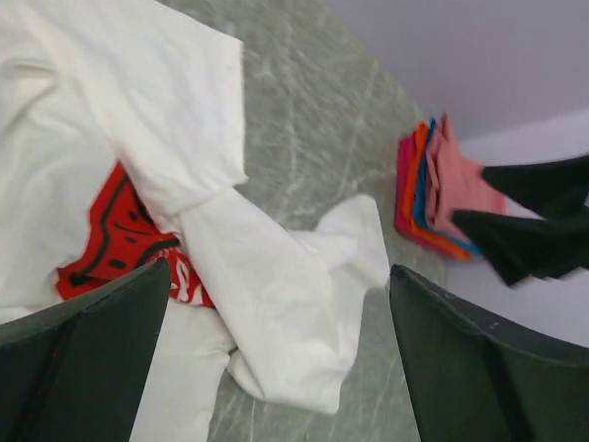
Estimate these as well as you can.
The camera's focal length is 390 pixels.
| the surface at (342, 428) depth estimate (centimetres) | 51.7 |
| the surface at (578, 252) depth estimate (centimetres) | 26.8 |
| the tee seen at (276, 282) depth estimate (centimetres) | 42.4 |
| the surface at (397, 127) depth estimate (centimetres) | 74.4 |
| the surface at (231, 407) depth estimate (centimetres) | 39.3 |
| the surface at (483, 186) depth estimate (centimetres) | 80.3 |
